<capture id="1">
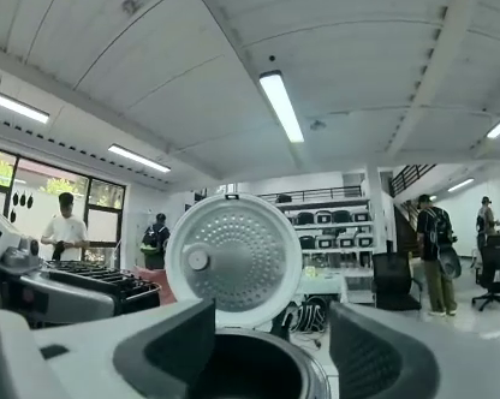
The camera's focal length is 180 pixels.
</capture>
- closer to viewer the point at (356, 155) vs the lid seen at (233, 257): The lid seen at (233, 257)
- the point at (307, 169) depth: 3.66 m
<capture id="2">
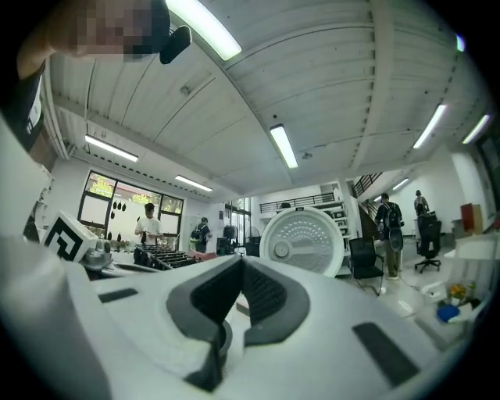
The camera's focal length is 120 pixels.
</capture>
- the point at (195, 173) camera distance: 2.86 m
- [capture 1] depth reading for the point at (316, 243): 2.97 m
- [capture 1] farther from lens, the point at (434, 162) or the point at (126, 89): The point at (434, 162)
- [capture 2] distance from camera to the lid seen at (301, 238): 0.34 m
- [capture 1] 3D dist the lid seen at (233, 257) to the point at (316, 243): 2.96 m
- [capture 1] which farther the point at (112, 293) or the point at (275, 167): The point at (275, 167)
